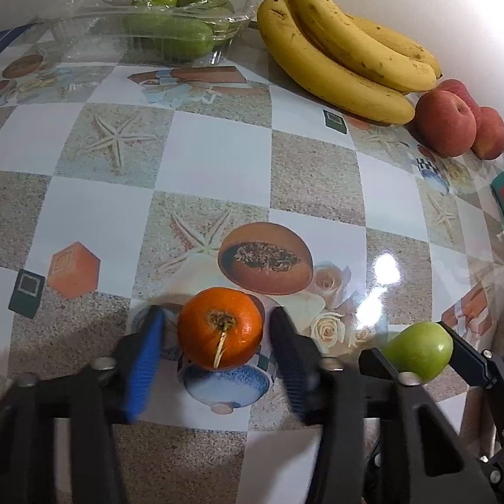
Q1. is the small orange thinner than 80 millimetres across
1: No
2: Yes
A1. 2

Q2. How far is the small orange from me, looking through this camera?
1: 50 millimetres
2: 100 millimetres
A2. 2

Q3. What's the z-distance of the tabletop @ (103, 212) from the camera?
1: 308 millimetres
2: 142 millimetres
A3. 2

